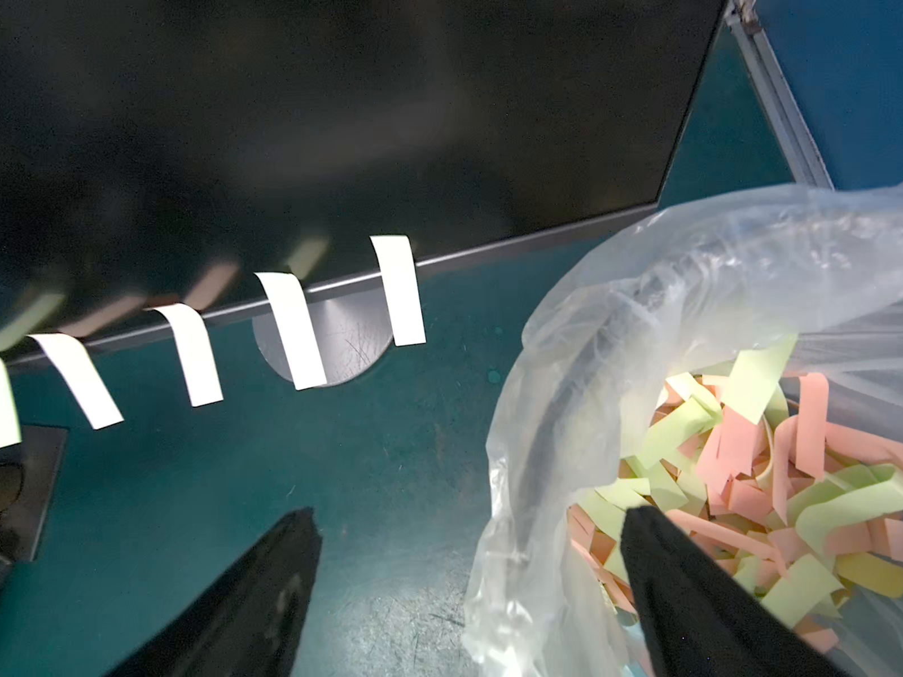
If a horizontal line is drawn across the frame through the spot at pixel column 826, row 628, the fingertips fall above it.
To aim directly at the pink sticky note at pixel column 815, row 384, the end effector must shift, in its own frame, down.
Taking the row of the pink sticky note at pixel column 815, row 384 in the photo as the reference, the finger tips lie below it.
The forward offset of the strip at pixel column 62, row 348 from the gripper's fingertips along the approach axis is 16 cm.
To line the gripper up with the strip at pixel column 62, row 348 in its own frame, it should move 28 cm to the left and 4 cm down.
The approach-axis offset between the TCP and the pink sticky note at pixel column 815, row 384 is 14 cm.
